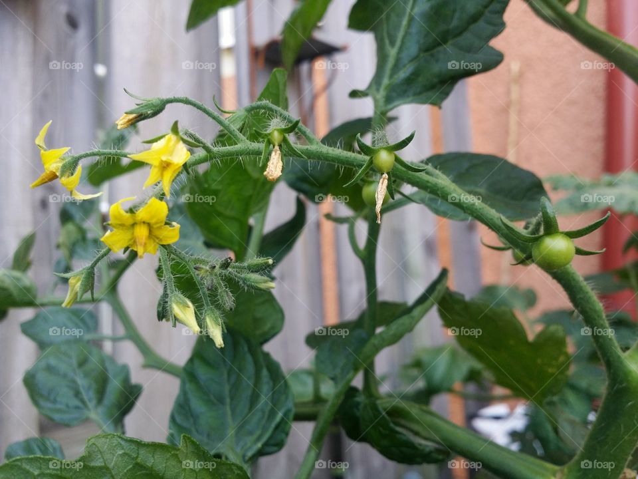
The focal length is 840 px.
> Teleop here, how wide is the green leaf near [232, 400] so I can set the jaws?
39 mm
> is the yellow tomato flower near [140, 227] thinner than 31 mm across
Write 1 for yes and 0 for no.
1
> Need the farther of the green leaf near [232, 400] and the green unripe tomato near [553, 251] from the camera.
the green leaf
